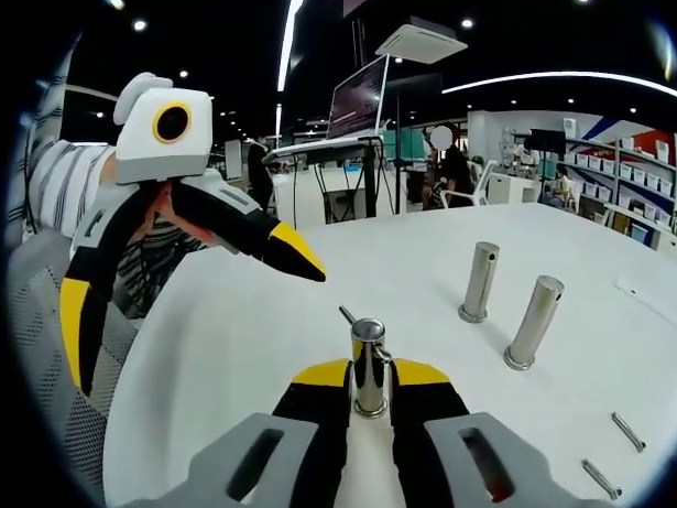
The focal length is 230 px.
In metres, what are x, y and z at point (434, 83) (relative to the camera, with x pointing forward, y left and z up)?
(1.278, -0.674, 1.279)

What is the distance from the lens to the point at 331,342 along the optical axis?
0.535ft

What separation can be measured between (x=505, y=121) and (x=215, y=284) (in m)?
6.30

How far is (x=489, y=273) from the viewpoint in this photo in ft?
0.48

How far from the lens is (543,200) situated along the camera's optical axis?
250.4cm

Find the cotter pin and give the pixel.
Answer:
(348, 315)

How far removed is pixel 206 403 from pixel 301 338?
0.09 m

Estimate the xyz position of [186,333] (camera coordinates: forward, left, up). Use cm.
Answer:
(17.3, 14.2, -7.1)

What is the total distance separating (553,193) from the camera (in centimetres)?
242.9

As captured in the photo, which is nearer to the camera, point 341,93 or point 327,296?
point 327,296

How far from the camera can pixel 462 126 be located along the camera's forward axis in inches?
188.37

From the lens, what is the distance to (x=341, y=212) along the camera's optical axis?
2376 millimetres

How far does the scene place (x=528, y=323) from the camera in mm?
101

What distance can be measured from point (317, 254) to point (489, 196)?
3.34m

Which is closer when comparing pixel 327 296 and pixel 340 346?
pixel 340 346

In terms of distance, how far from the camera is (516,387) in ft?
0.31

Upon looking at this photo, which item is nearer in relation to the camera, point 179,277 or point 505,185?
point 179,277

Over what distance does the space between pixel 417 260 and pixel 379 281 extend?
7.0cm
